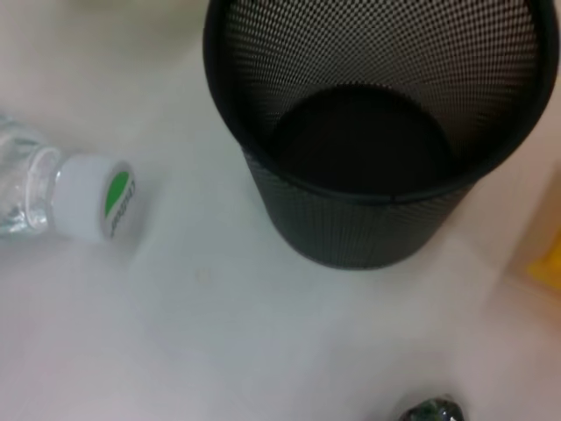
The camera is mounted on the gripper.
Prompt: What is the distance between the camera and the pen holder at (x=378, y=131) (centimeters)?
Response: approximately 22.4 cm

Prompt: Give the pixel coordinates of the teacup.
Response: not in frame

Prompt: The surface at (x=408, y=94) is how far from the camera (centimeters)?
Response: approximately 22.0 cm

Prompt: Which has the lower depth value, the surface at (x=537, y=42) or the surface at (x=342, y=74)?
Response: the surface at (x=537, y=42)

